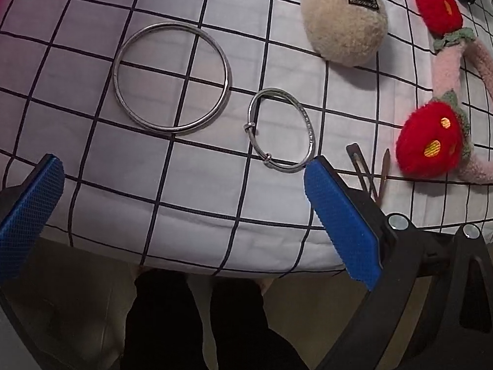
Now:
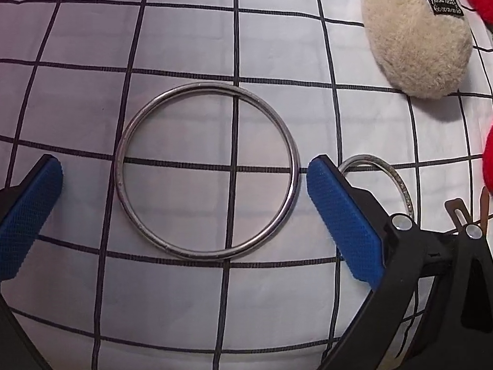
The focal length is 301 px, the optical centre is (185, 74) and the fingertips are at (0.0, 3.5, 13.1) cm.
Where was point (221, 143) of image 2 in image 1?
[182, 61]
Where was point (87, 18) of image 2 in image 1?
out of view
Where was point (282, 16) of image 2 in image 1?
out of view
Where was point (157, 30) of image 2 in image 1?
out of view
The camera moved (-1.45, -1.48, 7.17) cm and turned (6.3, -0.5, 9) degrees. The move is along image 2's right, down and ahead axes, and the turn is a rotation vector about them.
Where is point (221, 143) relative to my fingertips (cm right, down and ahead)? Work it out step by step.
In image 1: (182, 61)
Lens distortion: small
Corrected for the turn = (182, 61) rotated by (-6.3, 0.5, -9) degrees = (185, 94)
Disparity in y = 94 - 143 = -49 px
Pixels from centre = 94 - 74 = 20 px
Depth = (focal length * move down - pixels from centre * move ahead) / disparity = (301 * (-1.48) - 20 * 7.17) / (-49) = (-445.48 - 143.4) / (-49) = -588.88 / (-49) = 12.0 cm
Right of the camera = (x - centre x) * depth / focal length = (221 - 185) * 12.0 / 301 = 1.4 cm
Down from the camera = (y - centre y) * depth / focal length = (143 - 74) * 12.0 / 301 = 2.8 cm
Offset = (right, down, depth) - fingertips = (1.4, 2.8, 12.0) - (0.0, 3.5, 13.1) = (1.4, -0.7, -1.1) cm
Between the fingers? yes
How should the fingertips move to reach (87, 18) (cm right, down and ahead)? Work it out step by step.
In image 1: out of view, so can't triangulate
Estimated depth ≈ 14.5 cm
Right of the camera ≈ -4.9 cm
Down from the camera ≈ -2.8 cm
Offset = (right, down, depth) - fingertips = (-4.9, -2.8, 14.5) - (0.0, 3.5, 13.1) = (-4.9, -6.3, 1.4) cm
Between the fingers? no
